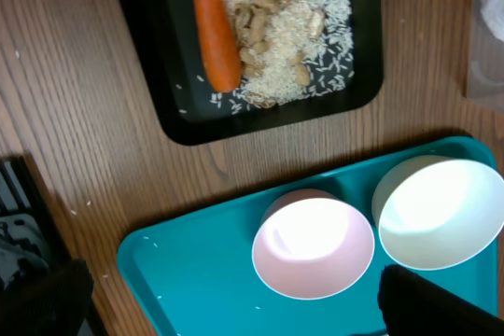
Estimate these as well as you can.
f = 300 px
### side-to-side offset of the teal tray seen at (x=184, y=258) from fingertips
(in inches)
Left by 2.4 in.

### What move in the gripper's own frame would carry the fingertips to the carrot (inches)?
Left by 0.6 in / up by 2.5 in / forward by 7.5 in.

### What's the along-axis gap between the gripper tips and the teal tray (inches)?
7.9 in.

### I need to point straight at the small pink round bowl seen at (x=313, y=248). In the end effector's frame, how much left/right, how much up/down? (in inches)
Right by 3.4 in / down by 6.3 in.

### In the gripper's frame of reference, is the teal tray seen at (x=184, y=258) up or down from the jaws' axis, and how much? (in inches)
Down by 7.0 in.

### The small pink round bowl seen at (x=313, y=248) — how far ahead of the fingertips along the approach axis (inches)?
7.8 in.

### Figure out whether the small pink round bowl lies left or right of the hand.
Right.

